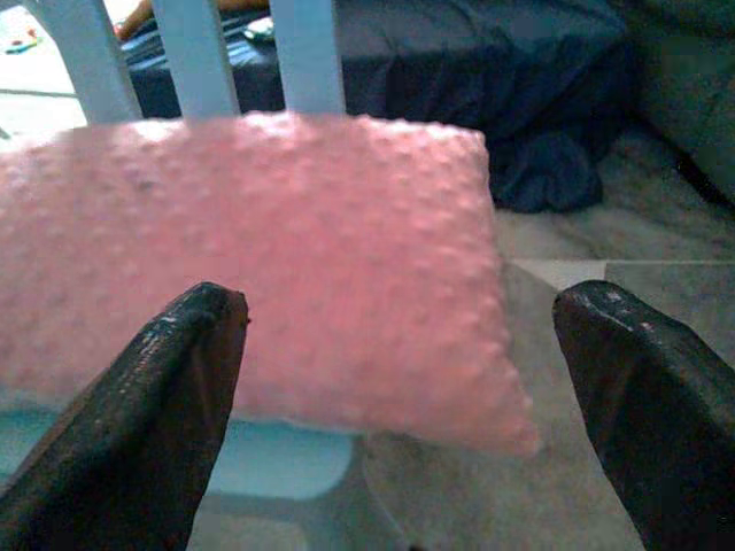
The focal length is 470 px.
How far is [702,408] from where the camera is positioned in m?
0.06

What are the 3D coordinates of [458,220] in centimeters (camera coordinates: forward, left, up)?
(27.4, -5.3, 3.1)

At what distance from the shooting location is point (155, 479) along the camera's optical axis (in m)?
0.06

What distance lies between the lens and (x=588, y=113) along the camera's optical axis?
2.553 ft

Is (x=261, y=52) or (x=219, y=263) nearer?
(x=219, y=263)

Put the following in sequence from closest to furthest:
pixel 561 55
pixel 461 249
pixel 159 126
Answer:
pixel 461 249 < pixel 159 126 < pixel 561 55

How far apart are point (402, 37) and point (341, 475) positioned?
0.70 m

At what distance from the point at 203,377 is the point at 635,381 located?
0.07 m

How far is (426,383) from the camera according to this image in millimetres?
218

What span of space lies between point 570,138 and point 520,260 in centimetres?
24.5

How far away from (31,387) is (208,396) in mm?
214

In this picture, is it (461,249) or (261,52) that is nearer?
(461,249)

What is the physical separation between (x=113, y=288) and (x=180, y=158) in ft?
0.33

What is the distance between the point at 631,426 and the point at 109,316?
9.08 inches

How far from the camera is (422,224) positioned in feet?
0.86

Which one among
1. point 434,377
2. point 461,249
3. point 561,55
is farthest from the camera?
point 561,55

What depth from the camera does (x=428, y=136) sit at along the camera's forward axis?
12.97 inches

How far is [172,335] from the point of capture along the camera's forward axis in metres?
0.07

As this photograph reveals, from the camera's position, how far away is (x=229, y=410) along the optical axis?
9.4 cm

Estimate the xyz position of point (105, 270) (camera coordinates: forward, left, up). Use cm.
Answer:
(24.4, 13.9, 0.2)

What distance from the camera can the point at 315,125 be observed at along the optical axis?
1.060 ft

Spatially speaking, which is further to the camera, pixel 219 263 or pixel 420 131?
pixel 420 131

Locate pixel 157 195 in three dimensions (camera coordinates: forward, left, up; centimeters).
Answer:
(27.4, 12.5, 4.6)
